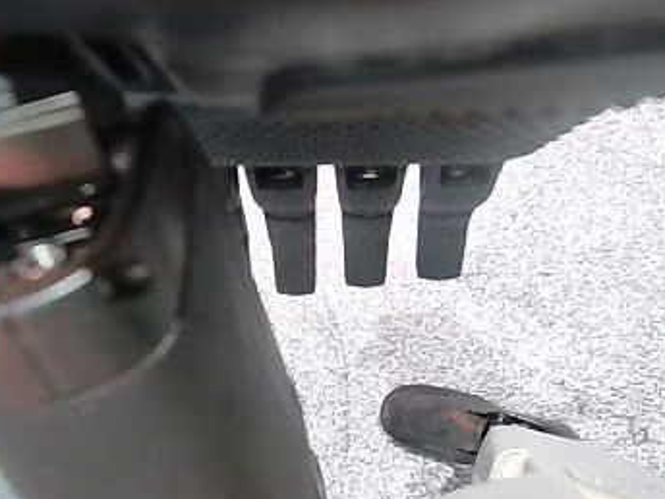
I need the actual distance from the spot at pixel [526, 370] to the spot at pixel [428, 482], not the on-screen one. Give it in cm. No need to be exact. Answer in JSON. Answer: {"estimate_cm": 15}
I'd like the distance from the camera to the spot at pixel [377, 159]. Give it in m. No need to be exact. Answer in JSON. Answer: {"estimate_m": 0.08}
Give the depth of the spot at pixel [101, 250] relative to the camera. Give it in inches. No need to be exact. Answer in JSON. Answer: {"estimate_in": 2}
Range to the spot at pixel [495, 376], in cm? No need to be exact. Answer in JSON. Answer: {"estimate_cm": 57}
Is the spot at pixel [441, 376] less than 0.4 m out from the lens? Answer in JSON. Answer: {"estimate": false}
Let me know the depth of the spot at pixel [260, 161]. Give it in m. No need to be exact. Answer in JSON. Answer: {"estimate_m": 0.08}
